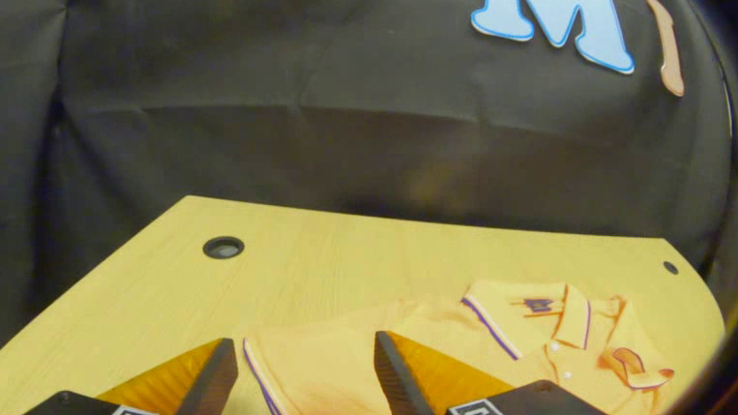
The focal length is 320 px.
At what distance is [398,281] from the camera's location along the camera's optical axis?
1.164 feet

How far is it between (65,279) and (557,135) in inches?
48.00

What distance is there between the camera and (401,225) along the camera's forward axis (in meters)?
0.485

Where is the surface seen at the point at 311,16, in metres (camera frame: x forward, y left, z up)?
(0.438, 0.079, 0.377)

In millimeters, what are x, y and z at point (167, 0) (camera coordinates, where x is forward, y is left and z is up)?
(392, 376, 489)

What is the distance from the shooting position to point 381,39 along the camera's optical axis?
454mm

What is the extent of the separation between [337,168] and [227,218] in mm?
208

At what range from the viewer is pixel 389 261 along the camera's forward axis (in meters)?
0.391

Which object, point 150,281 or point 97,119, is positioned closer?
point 150,281

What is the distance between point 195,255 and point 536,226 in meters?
0.589

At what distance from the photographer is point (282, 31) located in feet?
1.464

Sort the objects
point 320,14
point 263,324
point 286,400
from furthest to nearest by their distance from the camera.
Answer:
point 320,14 > point 263,324 > point 286,400

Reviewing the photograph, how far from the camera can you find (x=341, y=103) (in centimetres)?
49.2

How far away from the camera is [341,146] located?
0.517 m

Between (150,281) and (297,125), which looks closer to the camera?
(150,281)

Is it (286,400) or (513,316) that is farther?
(513,316)

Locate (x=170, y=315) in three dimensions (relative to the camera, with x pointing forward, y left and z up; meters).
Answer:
(0.236, 0.184, -0.123)

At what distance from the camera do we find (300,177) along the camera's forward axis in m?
0.535

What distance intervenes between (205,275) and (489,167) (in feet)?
1.578

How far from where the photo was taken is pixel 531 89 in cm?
46.9

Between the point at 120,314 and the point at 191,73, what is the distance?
1.606 feet

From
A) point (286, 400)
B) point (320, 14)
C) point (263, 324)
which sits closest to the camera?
point (286, 400)

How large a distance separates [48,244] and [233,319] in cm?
68.8
